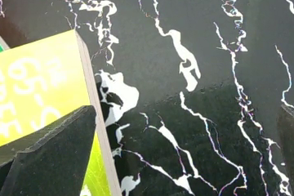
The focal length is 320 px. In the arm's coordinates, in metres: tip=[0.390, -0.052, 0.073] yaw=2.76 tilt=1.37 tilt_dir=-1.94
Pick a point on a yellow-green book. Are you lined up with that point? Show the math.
Yellow-green book: pixel (38, 110)
Where the gripper would land if lowered straight down: (194, 149)
Error right in the picture: about -0.080 m
Error up in the picture: about 0.010 m
Picture right, in the arm's axes = (cos(yaw), sin(yaw)) = (cos(2.76), sin(2.76)) = (-0.928, 0.372)
Picture up, in the arm's axes = (-sin(yaw), cos(yaw)) = (-0.372, -0.928)
Move = error right * picture right + error up * picture up = -0.080 * (-0.928, 0.372) + 0.010 * (-0.372, -0.928) = (0.071, -0.039) m
Target = tip + move = (0.390, -0.052) + (0.071, -0.039) = (0.461, -0.091) m
Length of the move = sqrt(0.071^2 + (-0.039)^2) = 0.081 m
Lined up (within 0.02 m)? 0.081 >= 0.02, so no
